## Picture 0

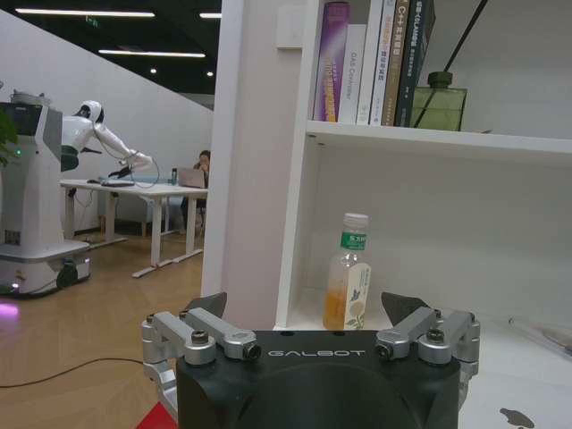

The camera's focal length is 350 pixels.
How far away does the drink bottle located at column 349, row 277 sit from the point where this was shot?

approximately 0.57 m

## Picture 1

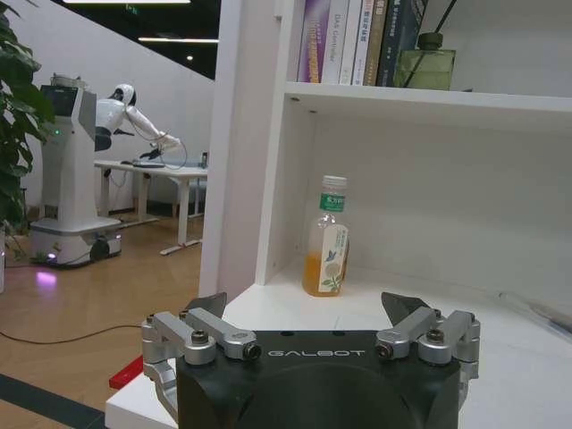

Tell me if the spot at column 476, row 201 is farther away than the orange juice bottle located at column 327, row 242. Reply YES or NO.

YES

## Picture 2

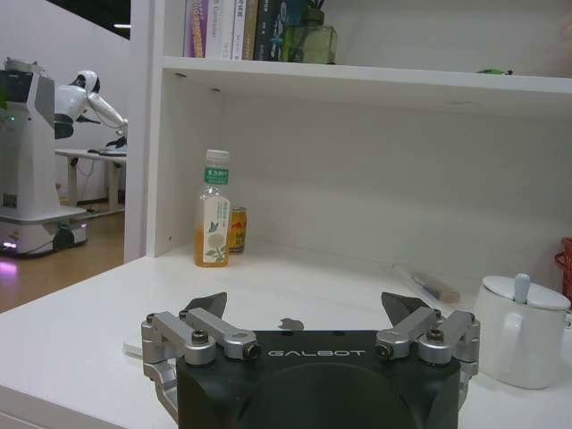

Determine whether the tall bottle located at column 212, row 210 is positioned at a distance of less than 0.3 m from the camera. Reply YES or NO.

NO

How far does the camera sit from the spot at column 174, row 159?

approximately 0.65 m

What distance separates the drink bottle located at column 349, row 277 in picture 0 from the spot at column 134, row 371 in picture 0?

approximately 1.53 m

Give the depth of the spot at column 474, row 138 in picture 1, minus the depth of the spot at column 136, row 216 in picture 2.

-0.22 m

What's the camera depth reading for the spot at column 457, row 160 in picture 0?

approximately 0.73 m

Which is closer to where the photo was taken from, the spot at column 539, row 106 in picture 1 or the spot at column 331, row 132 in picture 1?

the spot at column 539, row 106 in picture 1

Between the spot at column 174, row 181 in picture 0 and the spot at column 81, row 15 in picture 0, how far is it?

approximately 3.80 m

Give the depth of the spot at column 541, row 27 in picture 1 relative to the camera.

approximately 0.65 m

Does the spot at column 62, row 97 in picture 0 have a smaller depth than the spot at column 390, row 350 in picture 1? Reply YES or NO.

NO

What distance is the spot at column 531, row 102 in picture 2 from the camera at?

approximately 0.51 m

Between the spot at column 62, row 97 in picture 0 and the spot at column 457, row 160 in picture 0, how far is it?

approximately 4.35 m

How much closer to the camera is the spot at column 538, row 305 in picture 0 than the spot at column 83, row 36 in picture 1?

3.00 m

